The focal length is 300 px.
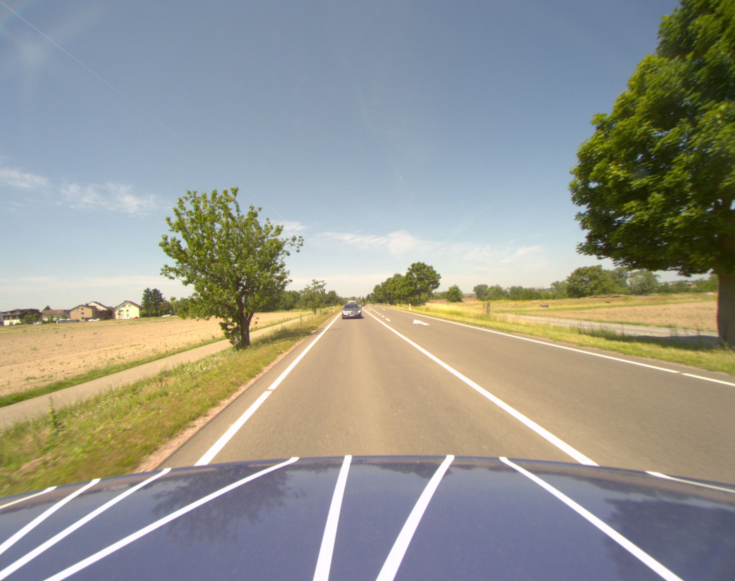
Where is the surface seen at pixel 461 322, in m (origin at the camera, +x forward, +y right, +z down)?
(20.36, 6.10, 2.17)

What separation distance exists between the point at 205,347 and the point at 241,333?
27.0ft

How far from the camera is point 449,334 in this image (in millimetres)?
14174

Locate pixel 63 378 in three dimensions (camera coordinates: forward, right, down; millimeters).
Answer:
(13094, -14363, 4117)

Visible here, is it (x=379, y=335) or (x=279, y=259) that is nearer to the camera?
(x=379, y=335)

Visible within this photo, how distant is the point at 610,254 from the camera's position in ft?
33.1

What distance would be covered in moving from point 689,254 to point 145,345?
3151 cm

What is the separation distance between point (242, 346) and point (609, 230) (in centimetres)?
1525

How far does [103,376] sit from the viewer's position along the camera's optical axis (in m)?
12.5

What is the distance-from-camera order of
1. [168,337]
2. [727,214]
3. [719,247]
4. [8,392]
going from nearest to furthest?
[727,214], [719,247], [8,392], [168,337]

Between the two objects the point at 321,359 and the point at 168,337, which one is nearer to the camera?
the point at 321,359

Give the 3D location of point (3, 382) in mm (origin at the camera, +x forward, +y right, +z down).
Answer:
(12533, -16692, 4191)

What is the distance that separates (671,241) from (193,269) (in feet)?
50.7

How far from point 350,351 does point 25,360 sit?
2350cm

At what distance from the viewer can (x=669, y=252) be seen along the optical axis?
8025 mm

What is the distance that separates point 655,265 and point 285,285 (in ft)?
44.1

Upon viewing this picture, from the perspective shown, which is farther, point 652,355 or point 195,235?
point 195,235

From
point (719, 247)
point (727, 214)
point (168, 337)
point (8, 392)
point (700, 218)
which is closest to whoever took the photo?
point (700, 218)

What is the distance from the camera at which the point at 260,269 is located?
12962mm

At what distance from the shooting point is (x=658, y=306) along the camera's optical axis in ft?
121

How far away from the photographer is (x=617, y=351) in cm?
876

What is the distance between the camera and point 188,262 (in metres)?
12.5

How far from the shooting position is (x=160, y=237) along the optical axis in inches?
481
